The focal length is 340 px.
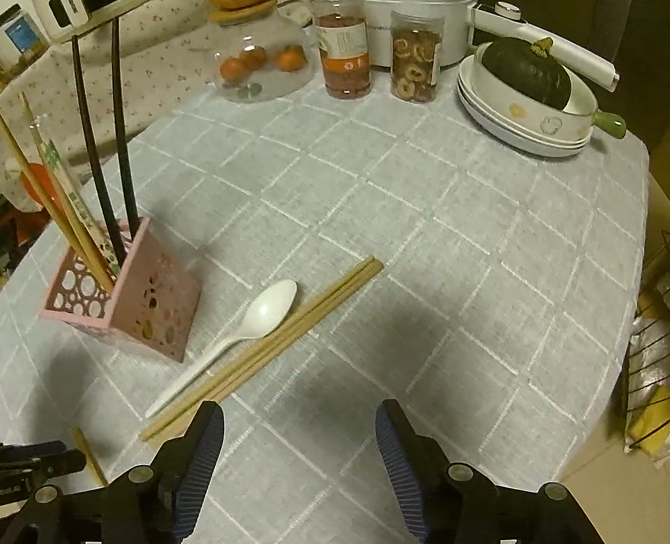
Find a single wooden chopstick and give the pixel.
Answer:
(88, 455)

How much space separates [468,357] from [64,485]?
377 mm

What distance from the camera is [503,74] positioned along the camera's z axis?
0.273 metres

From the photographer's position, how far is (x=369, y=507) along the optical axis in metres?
0.190

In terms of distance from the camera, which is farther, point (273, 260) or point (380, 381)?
point (273, 260)

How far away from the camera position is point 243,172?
0.336 metres

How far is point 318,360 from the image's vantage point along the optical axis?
24.1 centimetres

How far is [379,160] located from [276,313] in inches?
7.39

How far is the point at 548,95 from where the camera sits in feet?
0.853

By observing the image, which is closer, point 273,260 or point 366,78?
point 273,260

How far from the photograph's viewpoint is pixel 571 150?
29.2cm

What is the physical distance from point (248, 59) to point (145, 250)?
30.4cm

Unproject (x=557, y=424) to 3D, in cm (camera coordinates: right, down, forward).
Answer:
(17.4, 10.7, 20.2)

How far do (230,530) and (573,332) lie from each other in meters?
0.314

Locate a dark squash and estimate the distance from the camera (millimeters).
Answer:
(527,92), 266 millimeters

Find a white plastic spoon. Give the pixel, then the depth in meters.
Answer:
(238, 332), 0.250 meters

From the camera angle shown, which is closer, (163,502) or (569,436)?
(163,502)

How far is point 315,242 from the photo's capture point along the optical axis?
289 millimetres

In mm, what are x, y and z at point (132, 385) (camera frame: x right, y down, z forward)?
(-171, 92, 241)

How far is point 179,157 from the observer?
0.362 meters

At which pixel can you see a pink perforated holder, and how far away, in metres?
[121,291], 0.171 metres
